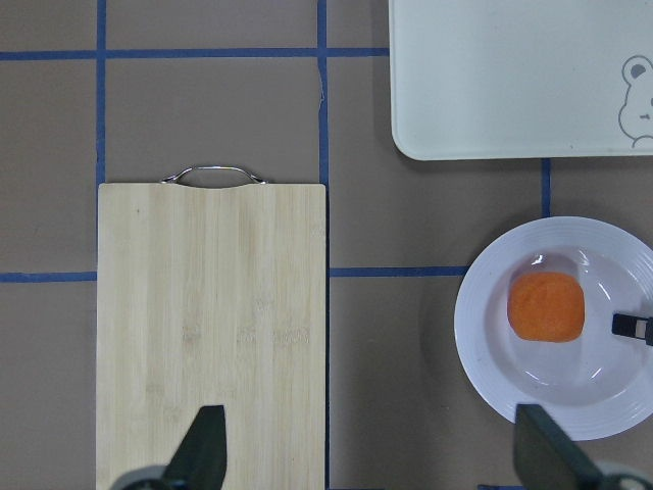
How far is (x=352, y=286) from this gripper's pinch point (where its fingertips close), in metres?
0.349

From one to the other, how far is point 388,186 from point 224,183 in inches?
6.92

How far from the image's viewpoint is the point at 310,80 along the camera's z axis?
508 mm

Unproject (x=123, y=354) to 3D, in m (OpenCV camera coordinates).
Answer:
(-0.220, 0.117, 0.501)

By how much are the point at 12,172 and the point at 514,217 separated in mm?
545

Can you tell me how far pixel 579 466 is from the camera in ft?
0.366

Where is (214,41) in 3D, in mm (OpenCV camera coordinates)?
(-125, -218, 508)

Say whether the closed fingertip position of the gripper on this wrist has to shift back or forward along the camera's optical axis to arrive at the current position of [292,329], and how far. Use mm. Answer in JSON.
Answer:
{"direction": "forward", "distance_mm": 340}

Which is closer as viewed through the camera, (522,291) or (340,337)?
(522,291)

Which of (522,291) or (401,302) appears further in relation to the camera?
(401,302)

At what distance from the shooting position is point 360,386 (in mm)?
510

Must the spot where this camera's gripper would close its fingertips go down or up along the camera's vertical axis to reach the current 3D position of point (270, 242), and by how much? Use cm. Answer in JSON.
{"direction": "up", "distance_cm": 6.0}

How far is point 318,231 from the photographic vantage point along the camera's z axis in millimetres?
502

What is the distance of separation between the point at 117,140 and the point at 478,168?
0.389 metres

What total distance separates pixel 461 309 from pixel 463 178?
0.142 m

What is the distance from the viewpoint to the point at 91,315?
50.7 centimetres

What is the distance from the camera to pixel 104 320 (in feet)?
1.644

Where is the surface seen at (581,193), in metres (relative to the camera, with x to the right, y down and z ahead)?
(0.273, -0.055, 0.514)

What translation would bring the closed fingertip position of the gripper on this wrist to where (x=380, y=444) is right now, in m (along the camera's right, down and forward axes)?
(0.041, 0.158, 0.349)

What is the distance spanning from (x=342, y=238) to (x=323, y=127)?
121 mm

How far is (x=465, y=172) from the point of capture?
51.1 cm

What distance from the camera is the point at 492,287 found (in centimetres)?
48.5

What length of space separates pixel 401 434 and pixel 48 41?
0.570m

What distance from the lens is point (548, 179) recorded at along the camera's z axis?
513mm
